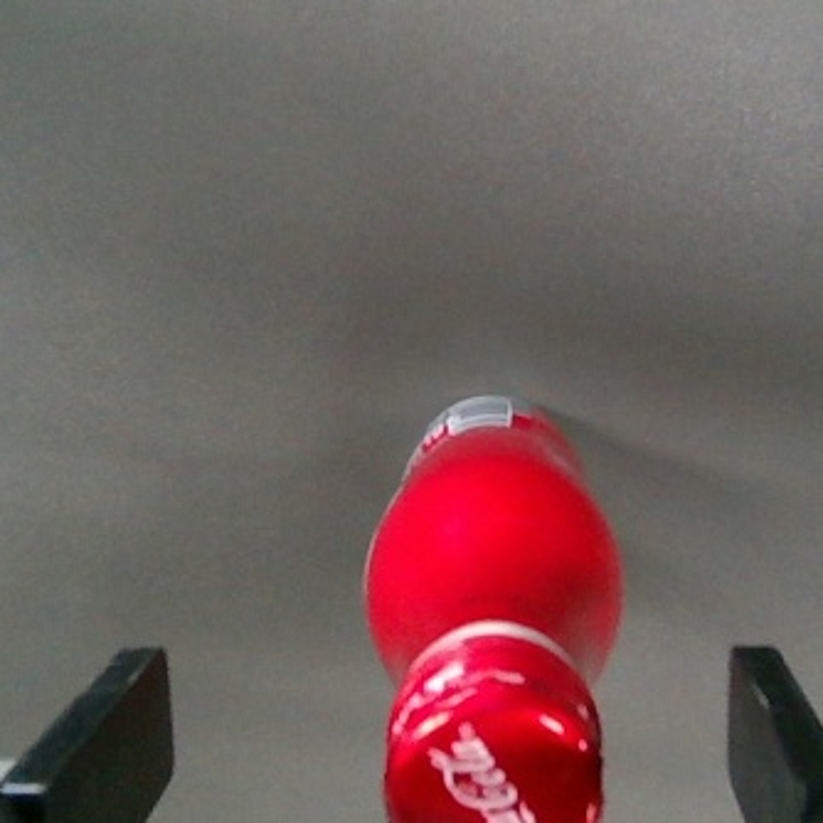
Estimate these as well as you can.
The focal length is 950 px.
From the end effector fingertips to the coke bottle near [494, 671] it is 1.3 inches.
